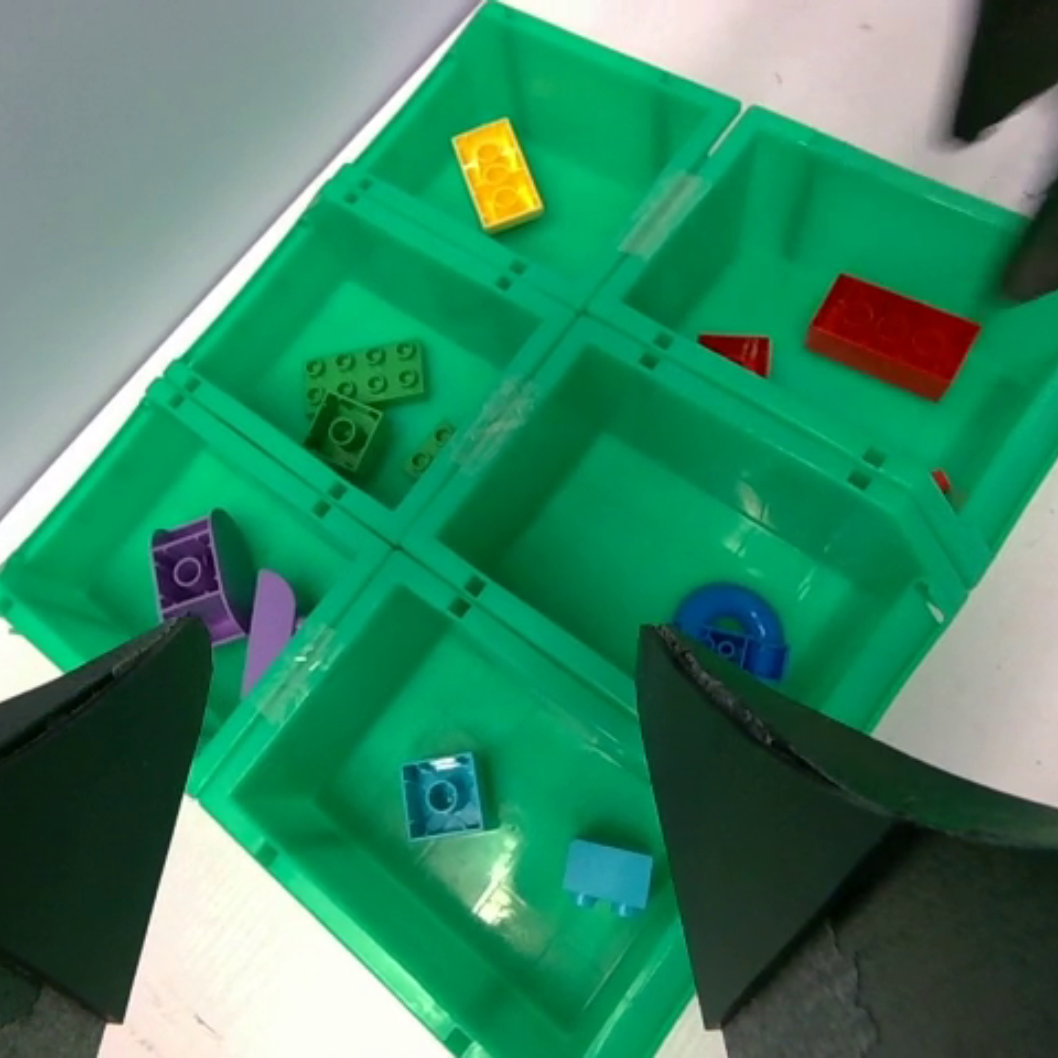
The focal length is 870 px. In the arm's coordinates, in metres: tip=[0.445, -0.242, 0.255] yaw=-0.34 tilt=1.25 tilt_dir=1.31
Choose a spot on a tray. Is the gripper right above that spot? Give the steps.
Tray: at (635, 494)
Spot straight below the gripper: (565, 772)
Error right in the image ≈ 0.037 m
Error up in the image ≈ 0.123 m
Image right, in the arm's axes = (cos(yaw), sin(yaw)) = (cos(-0.34), sin(-0.34)) = (0.943, -0.333)
Image up, in the arm's axes = (-sin(yaw), cos(yaw)) = (0.333, 0.943)
Move = error right × image right + error up × image up = 0.037 × (0.943, -0.333) + 0.123 × (0.333, 0.943) = (0.076, 0.104) m
Target = tip + move = (0.445, -0.242) + (0.076, 0.104) = (0.521, -0.138) m
Distance to move = √(0.076² + 0.104²) = 0.129 m
Lined up (within 0.02 m)? 0.129 ≥ 0.02, so no
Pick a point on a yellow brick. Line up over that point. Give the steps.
Yellow brick: at (497, 173)
Spot straight below the gripper: (565, 772)
Error right in the image ≈ -0.023 m
Error up in the image ≈ 0.303 m
Image right, in the arm's axes = (cos(yaw), sin(yaw)) = (cos(-0.34), sin(-0.34)) = (0.943, -0.333)
Image up, in the arm's axes = (-sin(yaw), cos(yaw)) = (0.333, 0.943)
Move = error right × image right + error up × image up = -0.023 × (0.943, -0.333) + 0.303 × (0.333, 0.943) = (0.079, 0.293) m
Target = tip + move = (0.445, -0.242) + (0.079, 0.293) = (0.524, 0.051) m
Distance to move = √(0.079² + 0.293²) = 0.303 m
Already lined up (within 0.02 m)? 0.303 ≥ 0.02, so no
